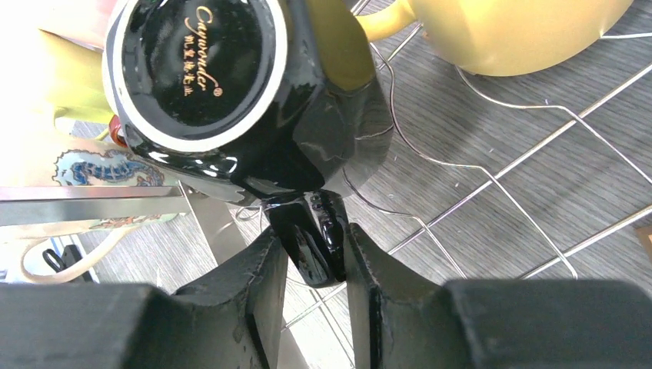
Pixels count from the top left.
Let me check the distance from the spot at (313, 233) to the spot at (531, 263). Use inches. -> 5.1 inches
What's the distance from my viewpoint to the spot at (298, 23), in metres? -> 0.087 metres
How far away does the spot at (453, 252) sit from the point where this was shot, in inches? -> 7.9 inches
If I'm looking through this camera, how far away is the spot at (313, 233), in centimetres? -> 12.4 centimetres
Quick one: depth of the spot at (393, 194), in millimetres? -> 223 millimetres
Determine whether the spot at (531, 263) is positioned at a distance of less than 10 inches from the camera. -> Yes
